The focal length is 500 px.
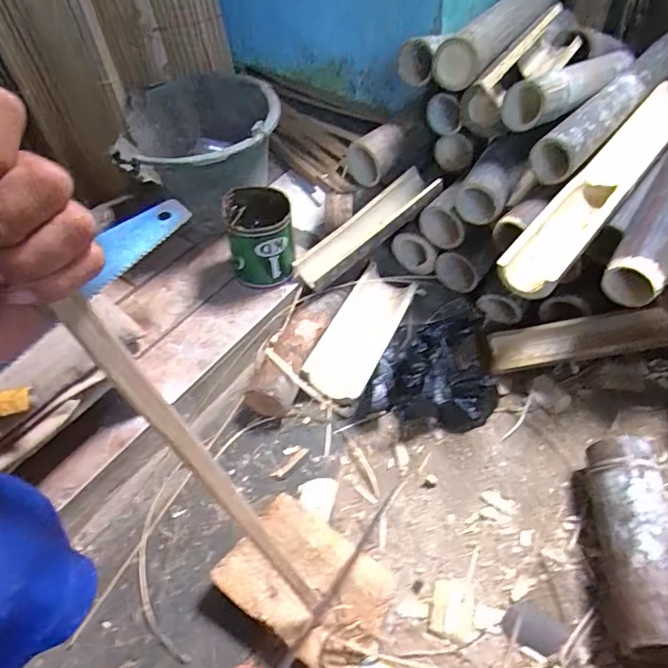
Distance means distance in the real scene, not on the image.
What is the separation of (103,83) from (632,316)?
79.5 centimetres

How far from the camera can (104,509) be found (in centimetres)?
59.5

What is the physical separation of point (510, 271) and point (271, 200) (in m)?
0.342

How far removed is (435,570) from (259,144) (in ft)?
1.951

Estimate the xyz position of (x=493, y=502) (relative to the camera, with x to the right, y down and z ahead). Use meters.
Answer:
(0.188, 0.199, 0.587)

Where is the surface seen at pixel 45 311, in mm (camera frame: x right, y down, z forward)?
(-139, -11, 240)

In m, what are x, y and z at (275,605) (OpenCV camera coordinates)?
(-0.057, 0.265, 0.487)

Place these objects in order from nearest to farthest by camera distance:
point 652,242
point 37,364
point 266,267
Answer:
1. point 37,364
2. point 652,242
3. point 266,267

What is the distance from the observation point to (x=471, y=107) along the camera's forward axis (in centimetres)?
69.9

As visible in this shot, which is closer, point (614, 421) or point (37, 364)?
point (37, 364)

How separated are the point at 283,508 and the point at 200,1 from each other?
3.987ft

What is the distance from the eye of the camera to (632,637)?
0.441 metres

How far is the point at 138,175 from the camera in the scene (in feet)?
2.250

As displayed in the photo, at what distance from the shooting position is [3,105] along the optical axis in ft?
0.641

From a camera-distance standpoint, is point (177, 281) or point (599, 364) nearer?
point (599, 364)

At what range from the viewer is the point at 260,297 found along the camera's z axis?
0.736 metres

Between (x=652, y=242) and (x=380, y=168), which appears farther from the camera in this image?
(x=380, y=168)

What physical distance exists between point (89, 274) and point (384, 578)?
1.370ft

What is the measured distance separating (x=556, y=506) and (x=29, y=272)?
1.899 feet

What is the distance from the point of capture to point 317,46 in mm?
1353

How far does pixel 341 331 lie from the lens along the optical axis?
2.390 feet

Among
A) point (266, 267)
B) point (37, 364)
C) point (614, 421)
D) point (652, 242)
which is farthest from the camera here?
point (266, 267)

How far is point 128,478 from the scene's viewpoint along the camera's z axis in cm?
61.6
